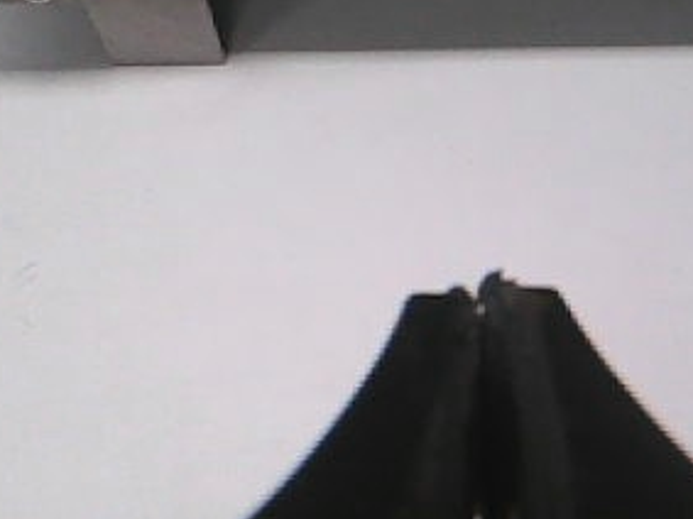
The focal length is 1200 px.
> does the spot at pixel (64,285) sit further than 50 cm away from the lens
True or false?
False
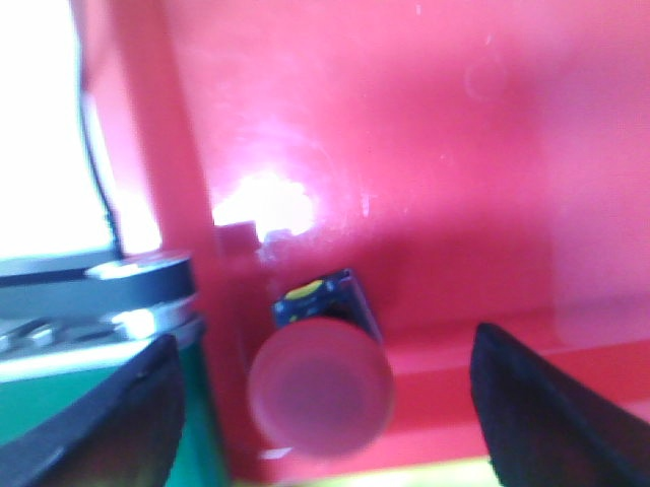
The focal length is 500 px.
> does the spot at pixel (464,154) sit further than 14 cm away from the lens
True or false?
True
